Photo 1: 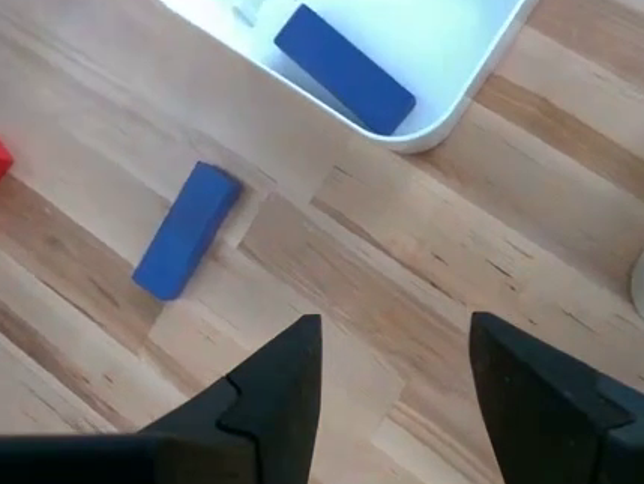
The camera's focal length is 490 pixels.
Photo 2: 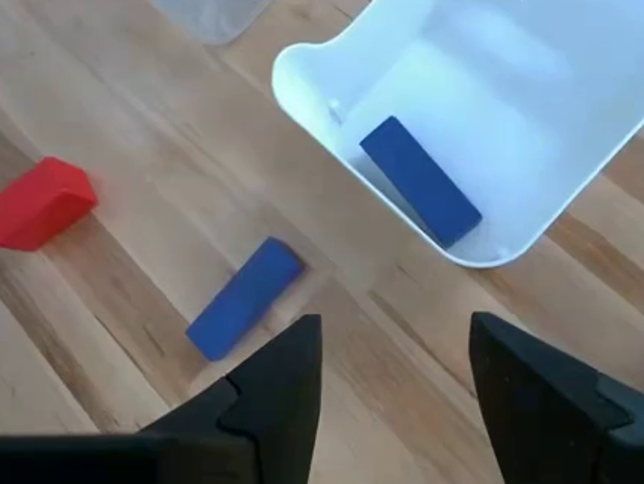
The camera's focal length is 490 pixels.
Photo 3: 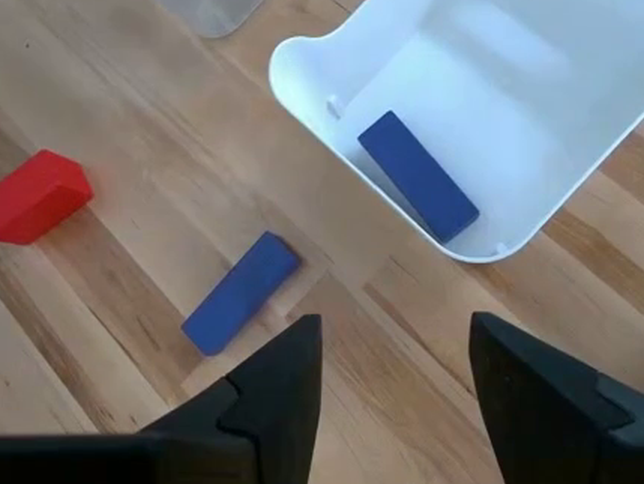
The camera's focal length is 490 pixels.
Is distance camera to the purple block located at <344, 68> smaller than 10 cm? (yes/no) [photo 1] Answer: No.
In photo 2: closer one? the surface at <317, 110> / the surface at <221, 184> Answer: The surface at <317, 110>.
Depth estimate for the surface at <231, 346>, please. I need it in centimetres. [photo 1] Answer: 27.5 cm.
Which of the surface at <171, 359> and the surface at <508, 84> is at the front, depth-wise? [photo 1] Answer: The surface at <508, 84>.
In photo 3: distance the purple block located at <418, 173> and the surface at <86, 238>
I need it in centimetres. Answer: 22.0 cm.
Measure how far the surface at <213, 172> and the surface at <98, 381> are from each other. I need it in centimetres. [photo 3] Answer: 14.9 cm.
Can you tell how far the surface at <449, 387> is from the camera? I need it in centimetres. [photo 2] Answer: 25.4 cm.
